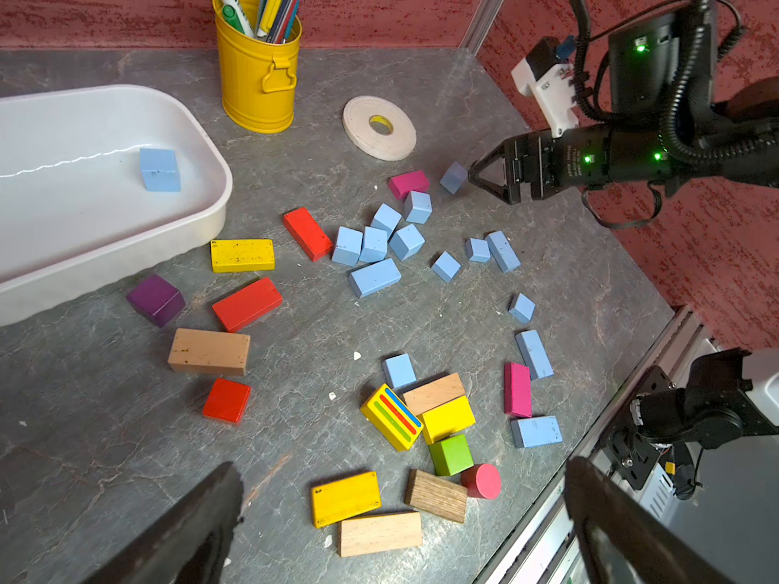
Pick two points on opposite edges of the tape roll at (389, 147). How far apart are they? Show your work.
Physical size ≈ 12.2 cm
Edges: (344, 110), (415, 146)
Apparent size = √((415 - 344)² + (146 - 110)²) = 80 px
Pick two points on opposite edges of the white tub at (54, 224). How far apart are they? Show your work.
Physical size ≈ 17.6 cm
Edges: (66, 91), (91, 290)
Apparent size = √((91 - 66)² + (290 - 91)²) = 201 px
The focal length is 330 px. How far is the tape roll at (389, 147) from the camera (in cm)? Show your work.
Distance = focal length · physical size / apparent size = 330 · 12.2 / 80 = 50.3 cm
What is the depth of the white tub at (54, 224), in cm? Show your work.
Distance = focal length · physical size / apparent size = 330 · 17.6 / 201 = 28.9 cm
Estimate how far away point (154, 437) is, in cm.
27.2
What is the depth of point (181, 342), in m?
0.281
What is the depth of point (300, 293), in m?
0.371
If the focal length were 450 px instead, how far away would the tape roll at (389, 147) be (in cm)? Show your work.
Distance = focal length · physical size / apparent size = 450 · 12.2 / 80 = 68.6 cm
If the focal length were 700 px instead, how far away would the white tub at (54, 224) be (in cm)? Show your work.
Distance = focal length · physical size / apparent size = 700 · 17.6 / 201 = 61.3 cm
